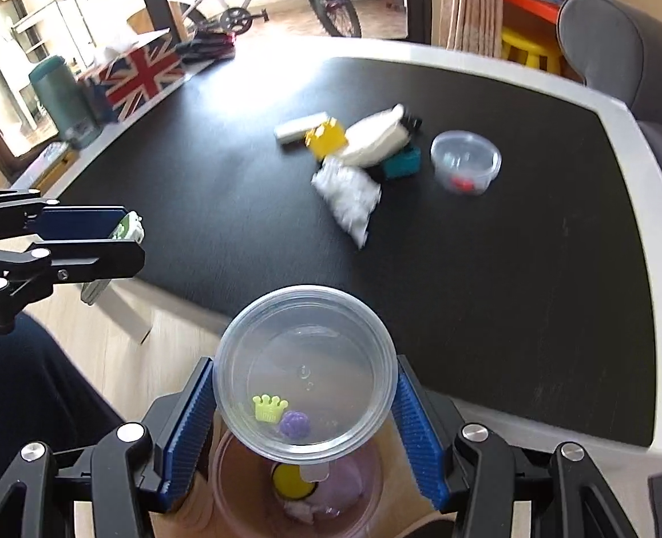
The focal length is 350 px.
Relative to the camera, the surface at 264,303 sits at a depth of 12 centimeters.
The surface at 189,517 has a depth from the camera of 45 centimeters.
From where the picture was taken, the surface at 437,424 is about 8 centimeters away.
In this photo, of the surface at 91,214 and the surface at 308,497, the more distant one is the surface at 308,497.
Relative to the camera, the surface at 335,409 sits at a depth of 10 centimeters.
